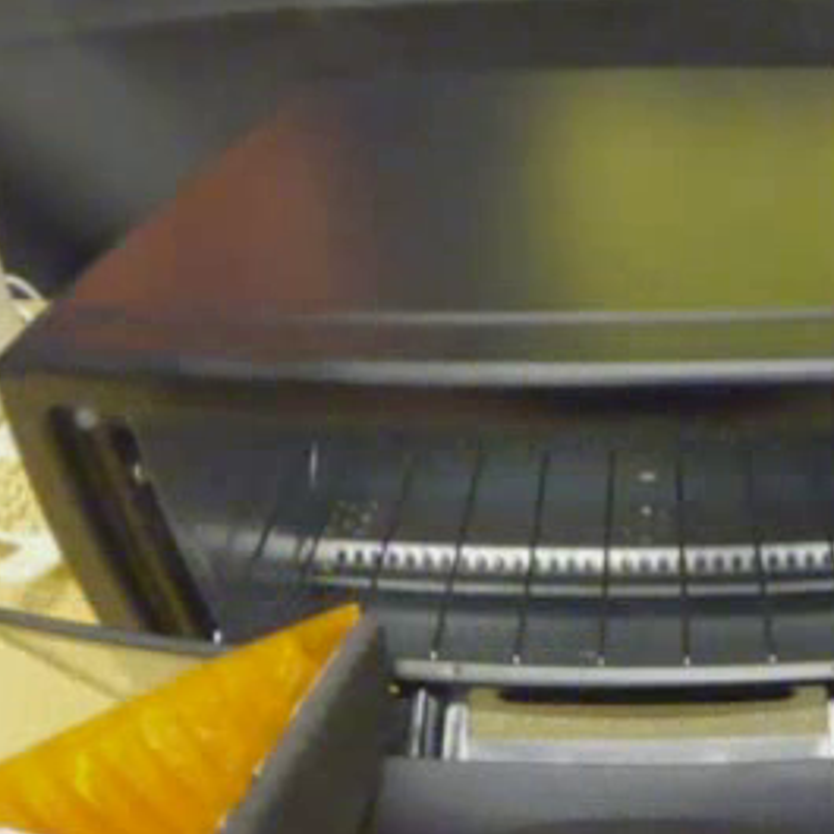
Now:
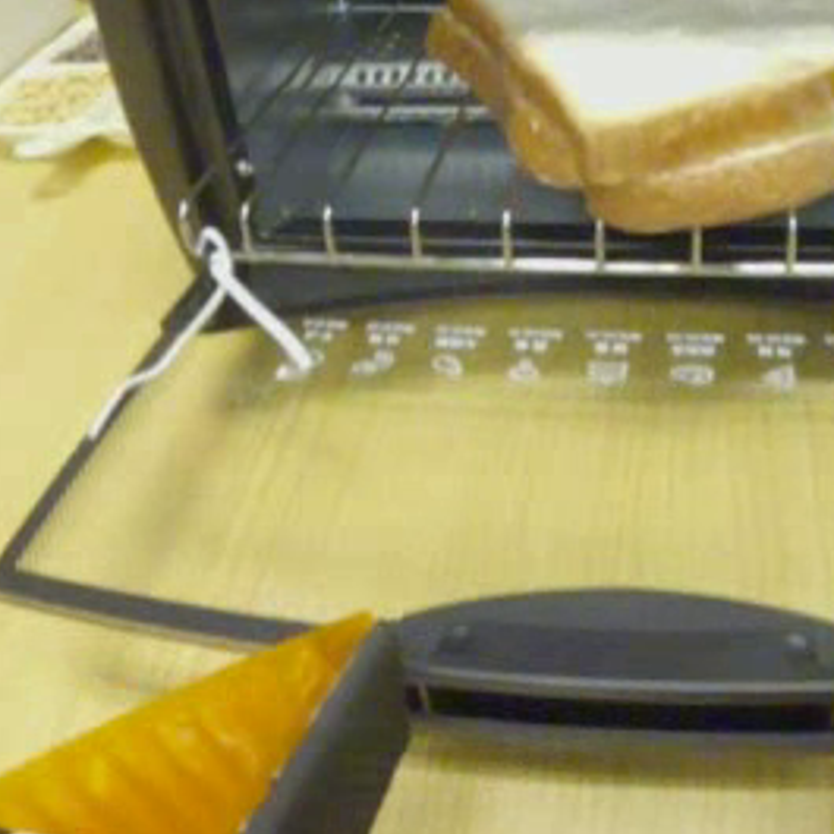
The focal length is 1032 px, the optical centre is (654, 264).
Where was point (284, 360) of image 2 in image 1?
out of view
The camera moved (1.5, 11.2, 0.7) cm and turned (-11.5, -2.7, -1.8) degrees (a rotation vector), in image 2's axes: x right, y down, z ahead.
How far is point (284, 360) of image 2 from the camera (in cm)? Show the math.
In image 1: out of view, so can't triangulate
Depth ≈ 28.9 cm
